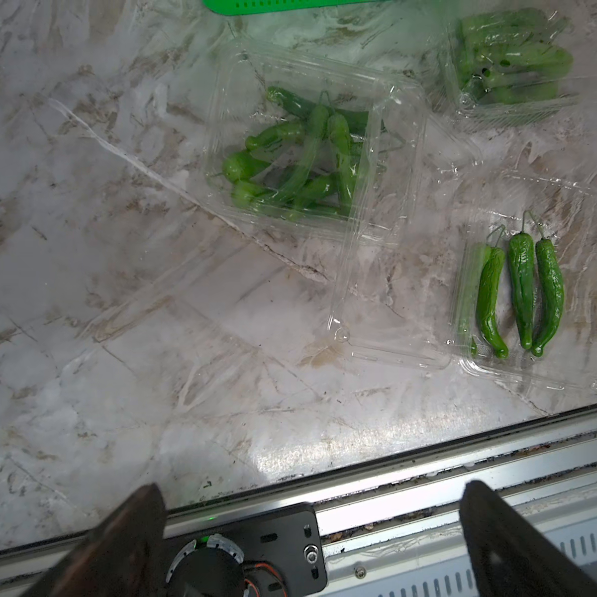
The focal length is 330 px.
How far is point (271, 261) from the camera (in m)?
0.316
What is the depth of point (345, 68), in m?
0.331
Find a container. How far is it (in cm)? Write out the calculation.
Pixel: (258, 67)
Opposite edges: (207, 123), (418, 168)
Apparent size = √((418 − 207)² + (168 − 123)²) = 216 px
True size ≈ 20.7 cm
Distance from the camera = focal length × true size ÷ apparent size = 330 × 20.7 ÷ 216 = 31.6 cm
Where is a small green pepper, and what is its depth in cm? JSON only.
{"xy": [550, 274], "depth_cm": 31.9}
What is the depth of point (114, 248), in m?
0.303
